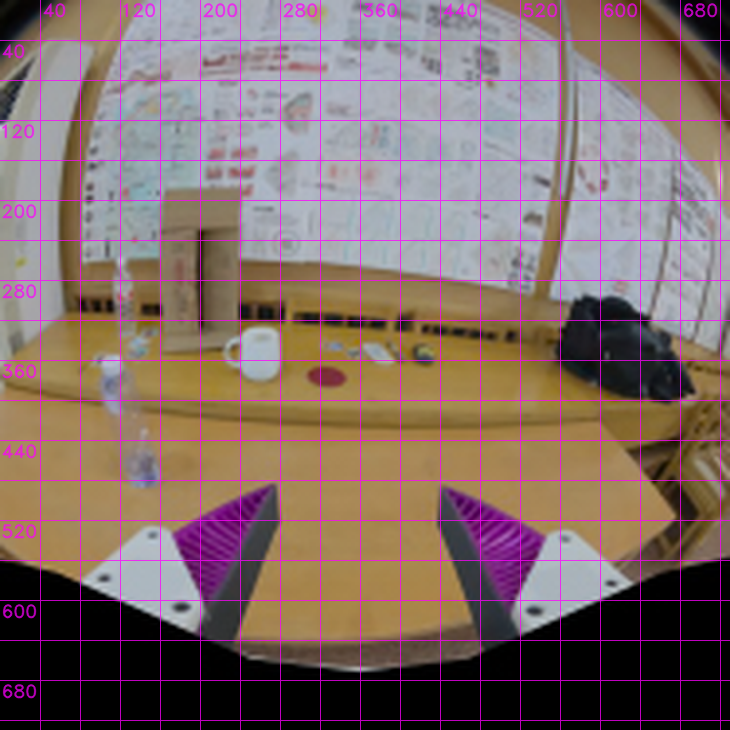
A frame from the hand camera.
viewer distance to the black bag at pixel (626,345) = 86.5 cm
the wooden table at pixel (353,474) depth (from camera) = 59.5 cm
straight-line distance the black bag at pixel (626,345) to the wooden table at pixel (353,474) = 95.0 cm
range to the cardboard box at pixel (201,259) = 81.1 cm
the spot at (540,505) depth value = 56.3 cm
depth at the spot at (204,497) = 48.3 cm
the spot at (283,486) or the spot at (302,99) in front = the spot at (283,486)
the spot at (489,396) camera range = 82.6 cm
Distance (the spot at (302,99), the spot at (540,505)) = 119.5 cm
